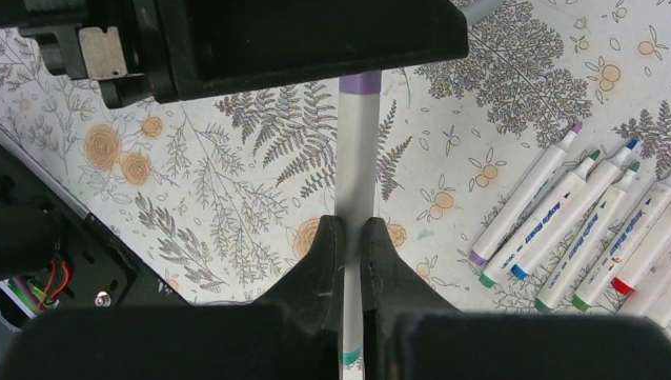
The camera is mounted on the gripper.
| the spot at pixel x=163, y=241 depth (from camera) | 39 cm |
| the pen at x=358, y=156 distance to camera | 13 cm |
| the spot at pixel x=200, y=47 depth | 10 cm |
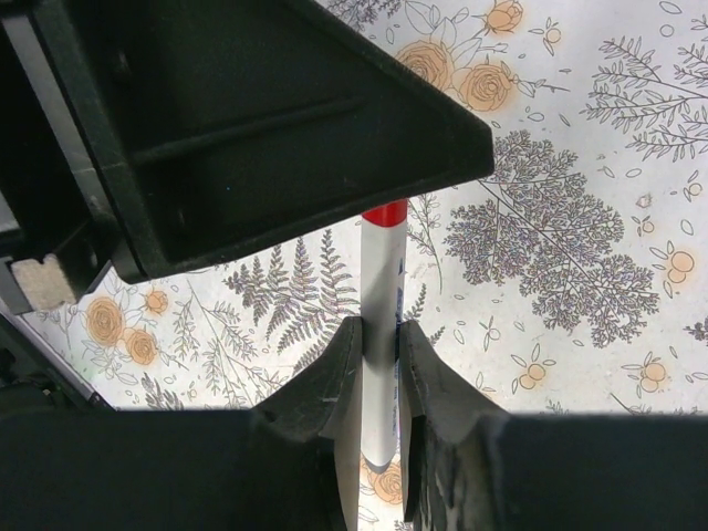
| the pen at x=381, y=278 depth (from camera) | 14 cm |
| the spot at pixel x=559, y=406 distance to camera | 26 cm |
| the spot at pixel x=543, y=231 depth | 26 cm |
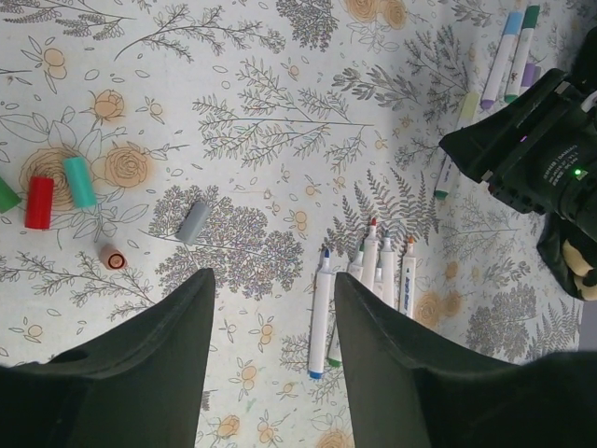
| the caps at x=39, y=202 depth (from camera) | 22 cm |
| the spot at pixel x=437, y=205 distance to camera | 43 cm |
| the spot at pixel x=79, y=277 depth | 25 cm |
